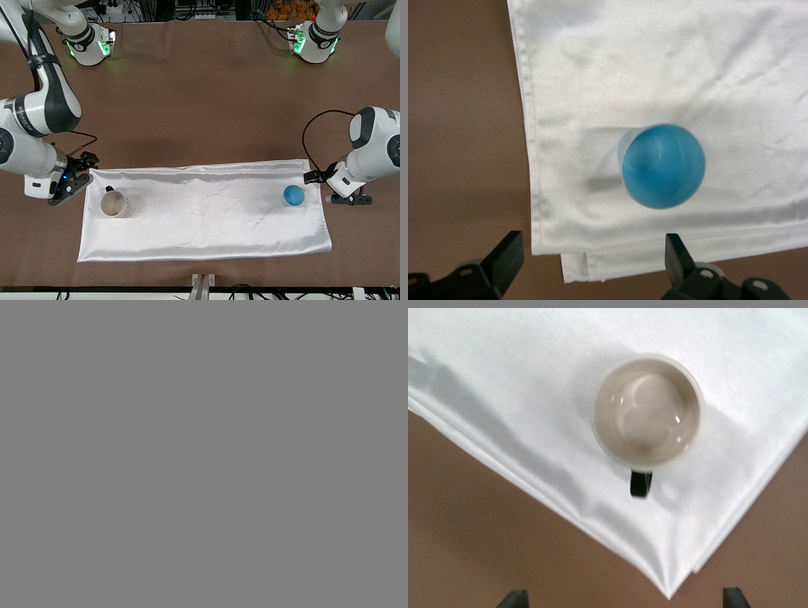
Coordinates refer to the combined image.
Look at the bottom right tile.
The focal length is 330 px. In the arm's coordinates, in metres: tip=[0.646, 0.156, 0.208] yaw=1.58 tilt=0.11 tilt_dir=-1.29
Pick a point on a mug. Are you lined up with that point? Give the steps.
Mug: pixel (648, 412)
Going straight down, the gripper lands at: (655, 501)
Gap right in the image ~ -0.007 m
Gap up in the image ~ 0.095 m
Image right, in the arm's axes = (cos(yaw), sin(yaw)) = (cos(1.58), sin(1.58)) = (-0.009, 1.000)
Image up, in the arm's axes = (-sin(yaw), cos(yaw)) = (-1.000, -0.009)
Move = gap right * image right + gap up * image up = -0.007 * (-0.009, 1.000) + 0.095 * (-1.000, -0.009) = (-0.095, -0.008) m
Target = tip + move = (0.646, 0.156) + (-0.095, -0.008) = (0.551, 0.148) m
Length of the move = sqrt((-0.095)**2 + (-0.008)**2) = 0.095 m
Lined up (within 0.02 m)? 0.095 >= 0.02, so no
